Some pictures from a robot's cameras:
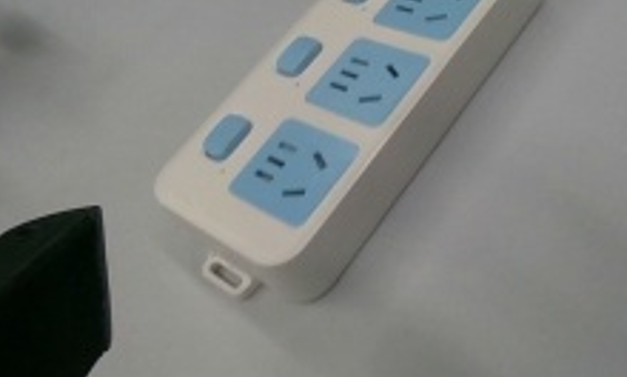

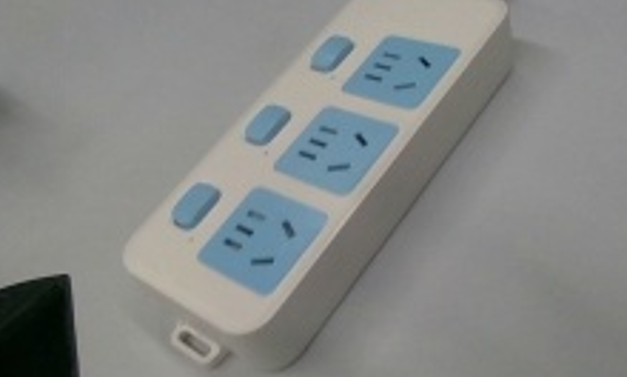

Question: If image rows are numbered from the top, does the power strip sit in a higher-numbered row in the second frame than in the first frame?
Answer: yes

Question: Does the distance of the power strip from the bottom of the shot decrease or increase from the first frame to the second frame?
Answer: decrease

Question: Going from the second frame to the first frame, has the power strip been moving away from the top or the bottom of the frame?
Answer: the bottom

